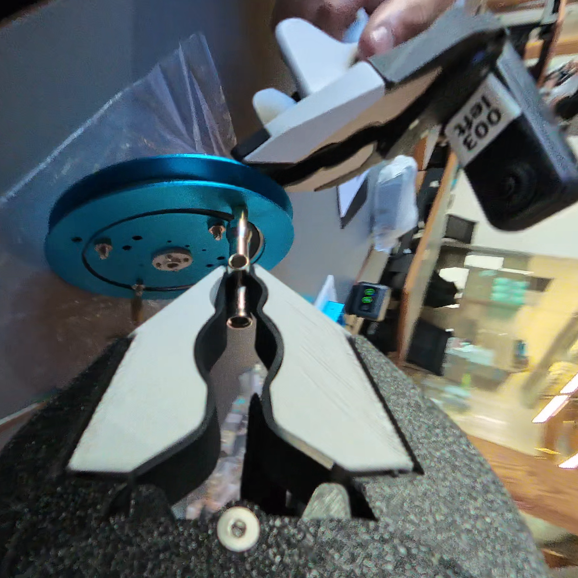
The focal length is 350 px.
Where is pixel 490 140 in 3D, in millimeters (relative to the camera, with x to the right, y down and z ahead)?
(109, -81, 219)

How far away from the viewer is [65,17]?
15.6cm

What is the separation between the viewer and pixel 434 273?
173.03 inches

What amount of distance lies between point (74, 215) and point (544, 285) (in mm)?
6045

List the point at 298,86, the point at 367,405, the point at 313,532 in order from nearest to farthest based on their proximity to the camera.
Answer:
the point at 313,532 → the point at 367,405 → the point at 298,86

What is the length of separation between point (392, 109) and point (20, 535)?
7.54 inches

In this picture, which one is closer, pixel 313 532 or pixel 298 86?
pixel 313 532

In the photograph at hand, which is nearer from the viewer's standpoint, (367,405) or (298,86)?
(367,405)

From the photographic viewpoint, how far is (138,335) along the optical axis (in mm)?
90

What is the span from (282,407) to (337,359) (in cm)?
2.1

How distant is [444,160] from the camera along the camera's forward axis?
102.28 inches

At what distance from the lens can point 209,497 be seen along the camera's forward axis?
364mm

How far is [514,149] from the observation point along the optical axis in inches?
8.22

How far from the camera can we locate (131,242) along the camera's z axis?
14.7cm

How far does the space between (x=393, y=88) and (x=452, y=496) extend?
146 millimetres

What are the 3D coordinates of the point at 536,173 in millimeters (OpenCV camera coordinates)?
(123, -57, 202)

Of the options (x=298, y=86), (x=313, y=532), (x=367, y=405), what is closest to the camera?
(x=313, y=532)

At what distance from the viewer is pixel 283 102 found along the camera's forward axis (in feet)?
0.642

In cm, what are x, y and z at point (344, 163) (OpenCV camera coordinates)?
(2.6, -6.5, 19.3)

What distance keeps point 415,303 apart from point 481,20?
2.003 meters

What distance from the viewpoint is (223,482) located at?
0.389 metres
